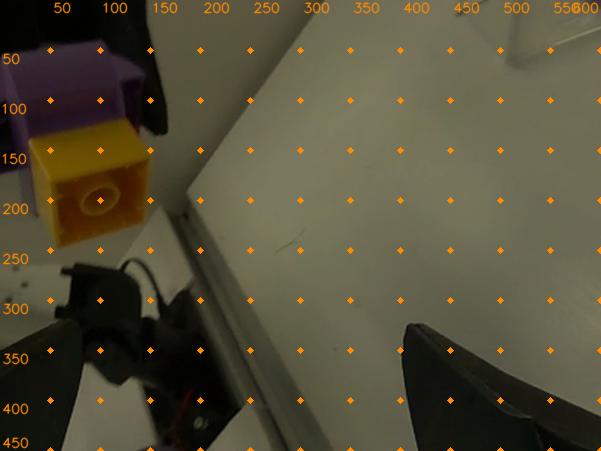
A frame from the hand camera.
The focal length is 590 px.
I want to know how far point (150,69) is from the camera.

21.2 centimetres

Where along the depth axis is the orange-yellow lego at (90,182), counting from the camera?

17.2 centimetres

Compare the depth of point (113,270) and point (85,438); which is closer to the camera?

Point (113,270)

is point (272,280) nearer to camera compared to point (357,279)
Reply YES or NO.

NO

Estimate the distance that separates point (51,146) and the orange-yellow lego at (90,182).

1.5 centimetres

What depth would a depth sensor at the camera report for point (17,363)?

10.7 centimetres

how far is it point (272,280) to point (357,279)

11.0 centimetres

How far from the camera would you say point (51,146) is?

17.0 centimetres

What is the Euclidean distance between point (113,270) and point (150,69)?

33.8 centimetres

